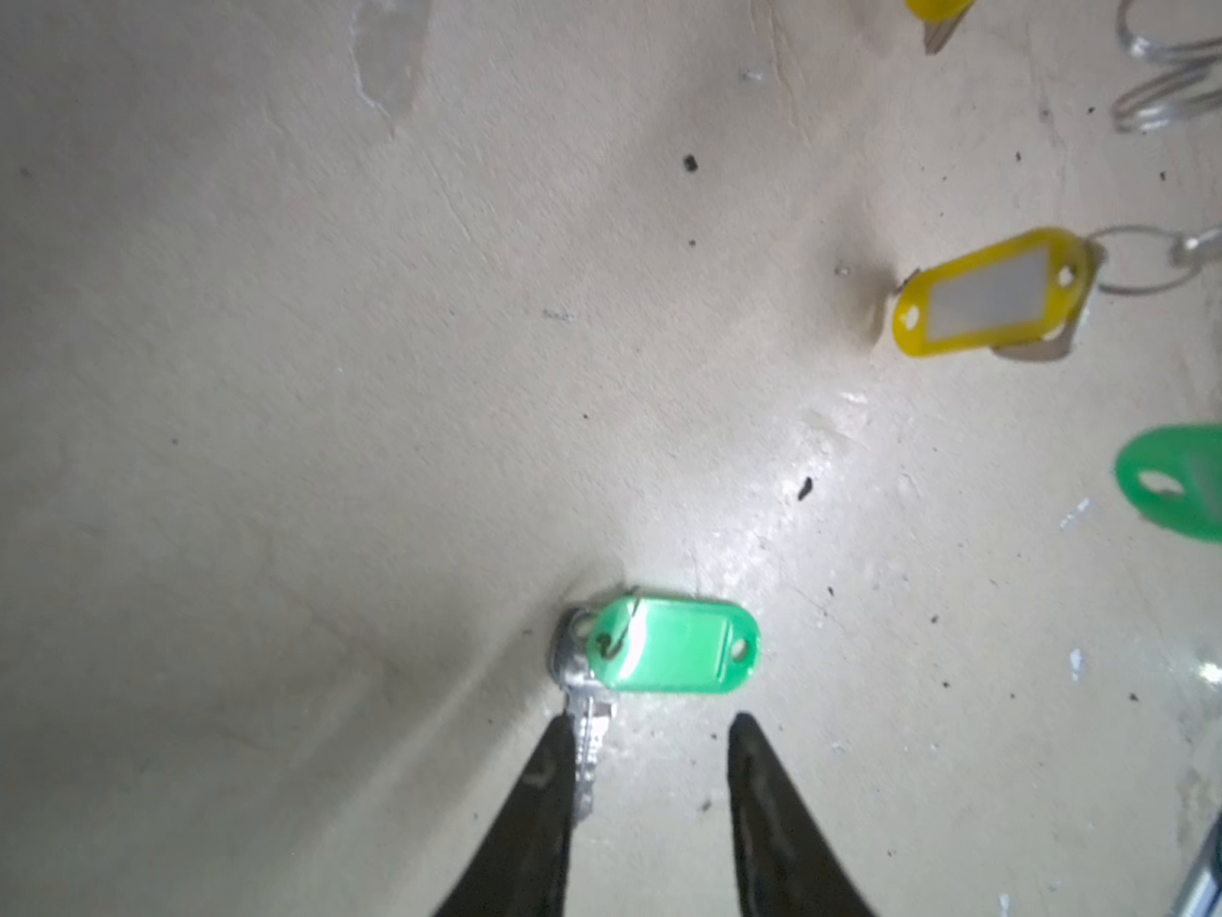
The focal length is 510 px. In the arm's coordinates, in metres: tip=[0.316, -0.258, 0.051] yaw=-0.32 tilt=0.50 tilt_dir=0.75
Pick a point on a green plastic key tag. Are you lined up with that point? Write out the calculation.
Green plastic key tag: at (661, 644)
Spot straight below the gripper: (614, 666)
Error right in the image ≈ 0.013 m
Error up in the image ≈ 0.003 m
Image right, in the arm's axes = (cos(yaw), sin(yaw)) = (cos(-0.32), sin(-0.32)) = (0.949, -0.315)
Image up, in the arm's axes = (-sin(yaw), cos(yaw)) = (0.315, 0.949)
Move = error right × image right + error up × image up = 0.013 × (0.949, -0.315) + 0.003 × (0.315, 0.949) = (0.013, -0.001) m
Target = tip + move = (0.316, -0.258) + (0.013, -0.001) = (0.329, -0.259) m
Distance to move = √(0.013² + (-0.001)²) = 0.013 m
Lined up (within 0.02 m)? 0.013 < 0.02, so yes
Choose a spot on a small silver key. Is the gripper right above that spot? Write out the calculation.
Small silver key: at (590, 698)
Spot straight below the gripper: (614, 666)
Error right in the image ≈ -0.004 m
Error up in the image ≈ -0.009 m
Image right, in the arm's axes = (cos(yaw), sin(yaw)) = (cos(-0.32), sin(-0.32)) = (0.949, -0.315)
Image up, in the arm's axes = (-sin(yaw), cos(yaw)) = (0.315, 0.949)
Move = error right × image right + error up × image up = -0.004 × (0.949, -0.315) + (-0.009) × (0.315, 0.949) = (-0.007, -0.007) m
Target = tip + move = (0.316, -0.258) + (-0.007, -0.007) = (0.309, -0.265) m
Distance to move = √((-0.007)² + (-0.007)²) = 0.010 m
Lined up (within 0.02 m)? 0.010 < 0.02, so yes
